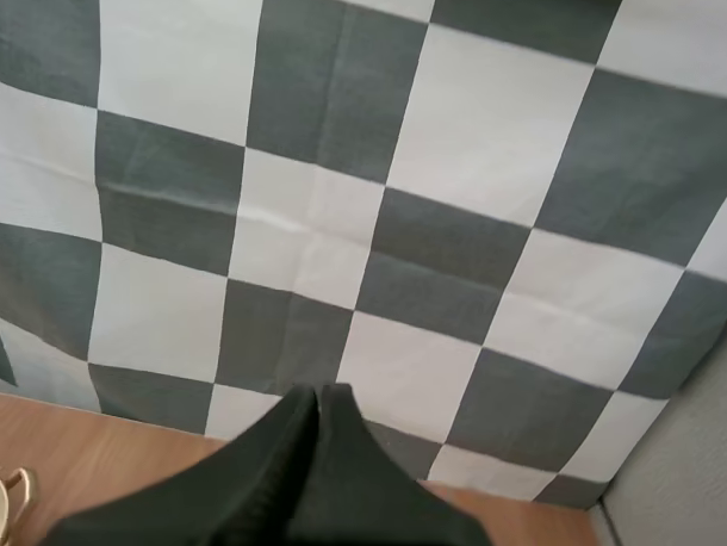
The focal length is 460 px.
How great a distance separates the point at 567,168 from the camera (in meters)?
0.442

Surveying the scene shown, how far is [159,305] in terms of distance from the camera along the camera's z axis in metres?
0.571

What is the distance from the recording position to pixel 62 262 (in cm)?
55.6

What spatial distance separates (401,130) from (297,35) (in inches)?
5.19

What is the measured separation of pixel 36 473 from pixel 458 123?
1.994ft

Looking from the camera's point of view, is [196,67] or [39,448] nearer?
[196,67]

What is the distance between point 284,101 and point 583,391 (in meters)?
0.463

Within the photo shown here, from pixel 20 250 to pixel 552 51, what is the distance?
0.620 m

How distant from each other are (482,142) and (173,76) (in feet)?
1.031

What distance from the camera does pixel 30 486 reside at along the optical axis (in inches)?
20.25

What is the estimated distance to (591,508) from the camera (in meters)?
0.642

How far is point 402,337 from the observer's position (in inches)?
21.71

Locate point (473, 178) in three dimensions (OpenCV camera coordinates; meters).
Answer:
(0.110, -0.095, 0.460)

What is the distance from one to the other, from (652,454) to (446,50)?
524 mm

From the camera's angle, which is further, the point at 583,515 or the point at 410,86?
the point at 583,515

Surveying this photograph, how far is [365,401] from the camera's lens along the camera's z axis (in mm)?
594

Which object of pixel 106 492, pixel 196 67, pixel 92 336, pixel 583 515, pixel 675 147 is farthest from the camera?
pixel 583 515

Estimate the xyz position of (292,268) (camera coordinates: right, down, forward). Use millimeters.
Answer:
(-82, -5, 541)

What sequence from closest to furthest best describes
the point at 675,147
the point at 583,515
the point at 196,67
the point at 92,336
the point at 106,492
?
the point at 675,147 < the point at 196,67 < the point at 106,492 < the point at 92,336 < the point at 583,515

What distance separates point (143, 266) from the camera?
1.816ft

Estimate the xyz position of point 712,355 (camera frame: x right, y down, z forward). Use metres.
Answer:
(0.380, 0.091, 0.490)

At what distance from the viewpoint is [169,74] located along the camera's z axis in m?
0.464

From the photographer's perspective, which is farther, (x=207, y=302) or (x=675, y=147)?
(x=207, y=302)
